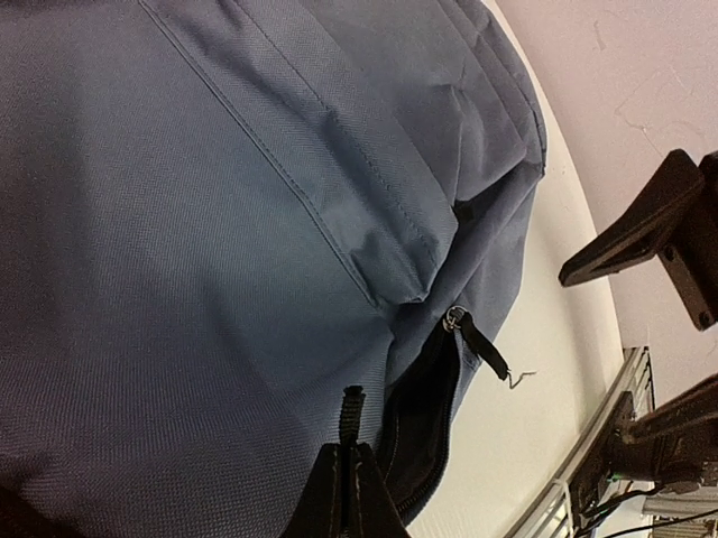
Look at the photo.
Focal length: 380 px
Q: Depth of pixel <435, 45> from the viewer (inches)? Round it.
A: 10 in
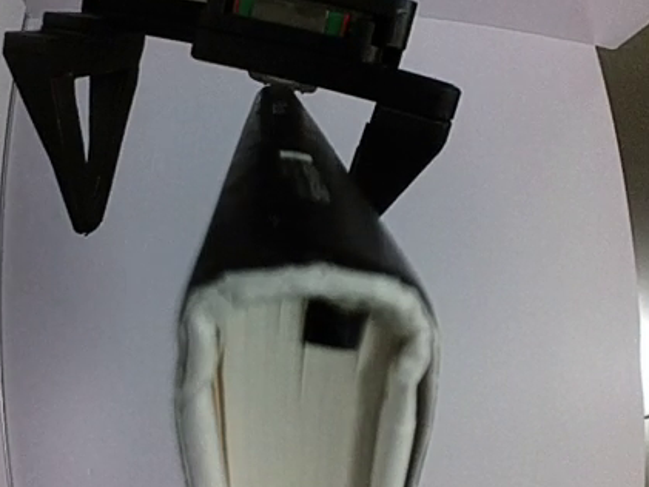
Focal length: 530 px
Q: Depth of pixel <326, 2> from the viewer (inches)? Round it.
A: 5 in
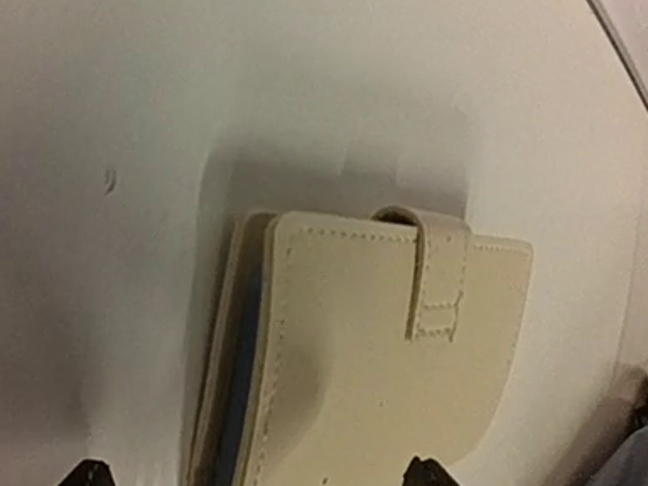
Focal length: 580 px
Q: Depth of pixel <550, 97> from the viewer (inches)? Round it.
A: 9 in
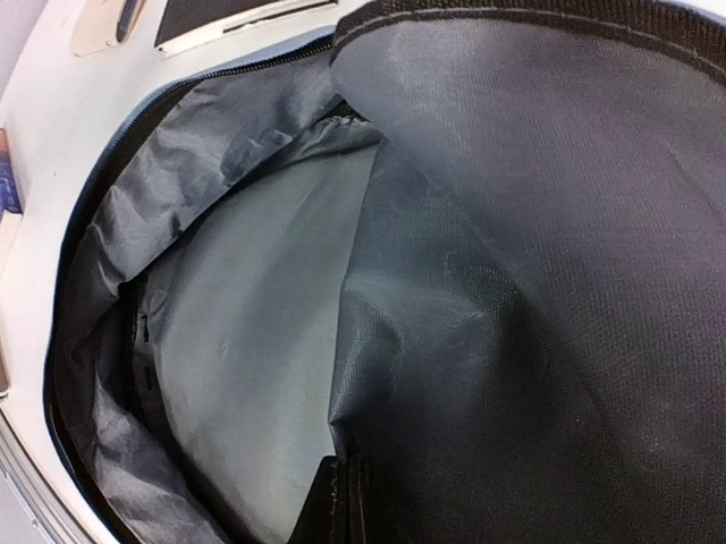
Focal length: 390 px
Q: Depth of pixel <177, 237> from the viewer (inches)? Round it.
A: 7 in
